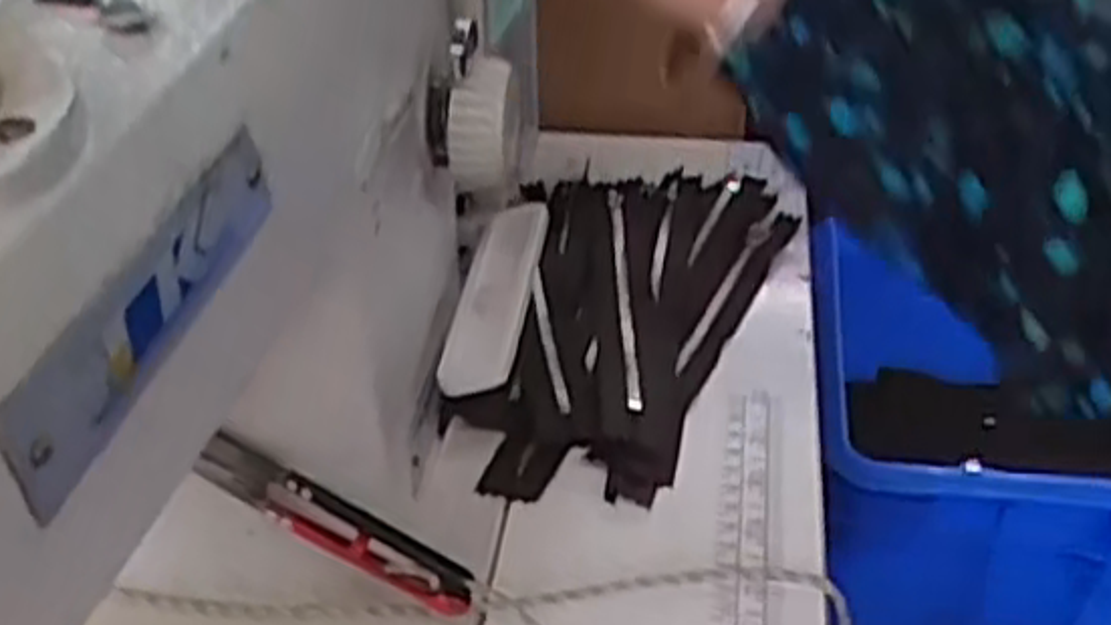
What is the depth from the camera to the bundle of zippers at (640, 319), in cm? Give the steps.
Opposite edges: (764, 179), (478, 491)
Actual size parallel to the image plane ≈ 18.1 cm
Apparent size = √((764 - 478)² + (491 - 179)²) = 423 px
Focal length ≈ 1270 px
Depth = focal length · actual size / apparent size = 1270 · 18.1 / 423 = 54.3 cm
